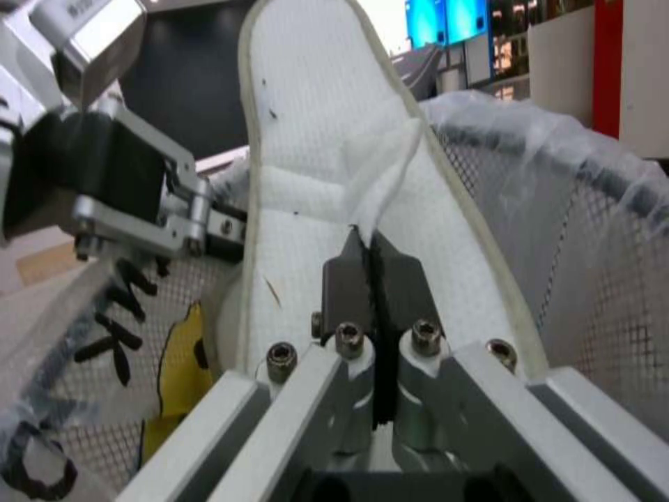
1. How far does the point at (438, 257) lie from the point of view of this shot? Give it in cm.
15.3
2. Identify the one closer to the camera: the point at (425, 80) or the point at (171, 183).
point at (171, 183)
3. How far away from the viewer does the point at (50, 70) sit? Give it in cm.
13.6
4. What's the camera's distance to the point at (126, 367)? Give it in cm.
16.2
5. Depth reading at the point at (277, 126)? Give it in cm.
19.6
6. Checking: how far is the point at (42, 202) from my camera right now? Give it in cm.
13.9
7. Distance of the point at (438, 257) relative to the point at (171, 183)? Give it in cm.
12.8
